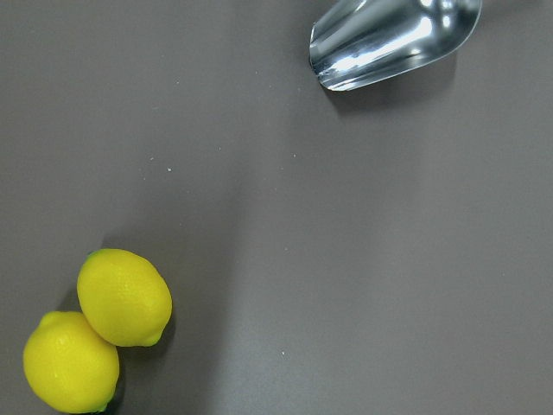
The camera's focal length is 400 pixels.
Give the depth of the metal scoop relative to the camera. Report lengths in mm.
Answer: 361
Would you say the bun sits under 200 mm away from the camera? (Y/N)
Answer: No bun in this image.
